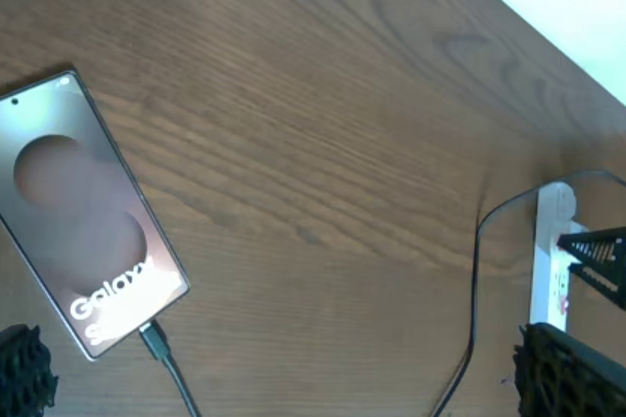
How far ahead of the fingertips is the phone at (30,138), measured along the gripper's pointing direction? (in centimeters)
=> 19.0 cm
Which way should the end effector shift to line up with the phone, left or right?
=> left
